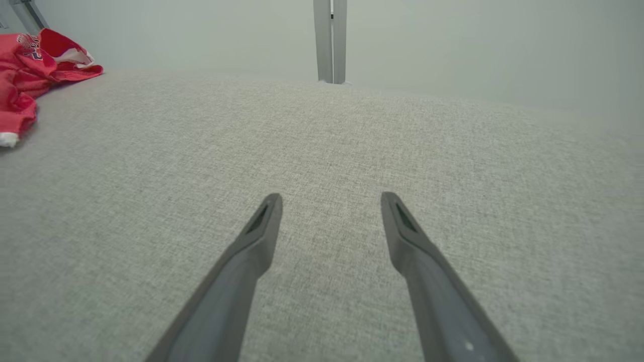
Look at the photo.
1. i need the depth for point (233, 59)
(Unit: inches) No need to be exact. Spell it out.
Twenty-eight inches
2. Answer this for the image: point (249, 144) closer to the camera than point (356, 97)? Answer yes or no.
Yes
3. Any idea how far point (287, 330) is from point (188, 149)? (Unit: inches) No need to be exact. Spell it out.
Six inches
4. Q: distance between point (147, 209) and point (249, 144)? (Unit: inches) No need to be exact. Spell it out.
Three inches
5. Between point (540, 130) and point (147, 209), which is nearer the lens?
Point (147, 209)
6. Given point (287, 330) and point (188, 149), return the one farther from the camera.
Point (188, 149)
